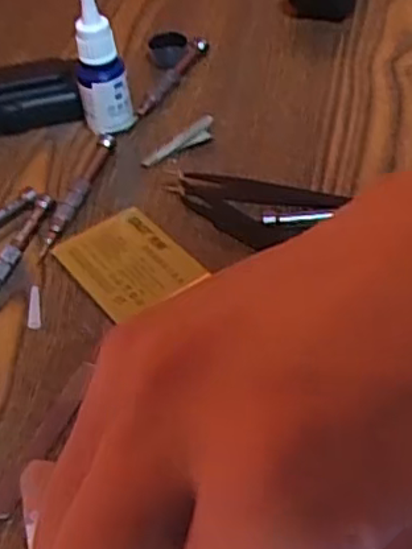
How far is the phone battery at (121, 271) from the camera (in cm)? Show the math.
Edge pixels: (52, 250), (209, 275)
Physical span ≈ 8.4 cm
Span in the image = √((209 - 52)² + (275 - 250)²) = 159 px
Focal length ≈ 740 px
Depth = focal length · physical span / span in the image = 740 · 8.4 / 159 = 39.1 cm
